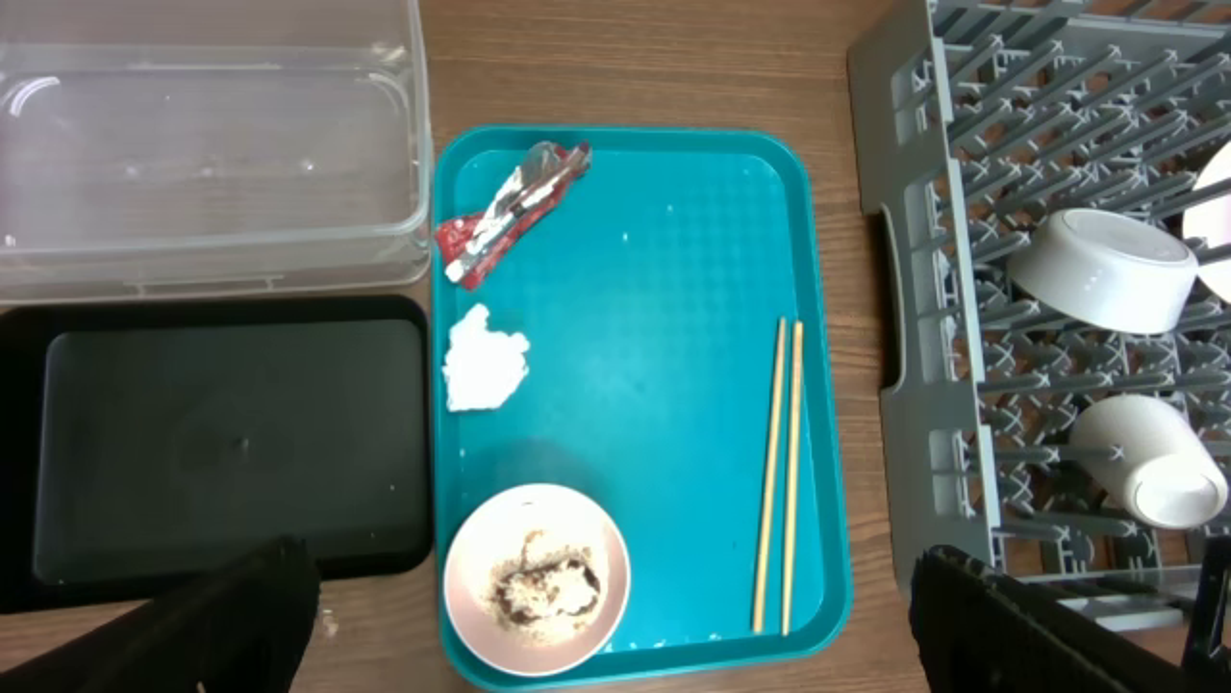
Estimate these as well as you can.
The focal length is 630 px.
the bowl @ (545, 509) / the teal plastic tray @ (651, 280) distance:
0.19 metres
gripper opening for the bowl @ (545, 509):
0.12 metres
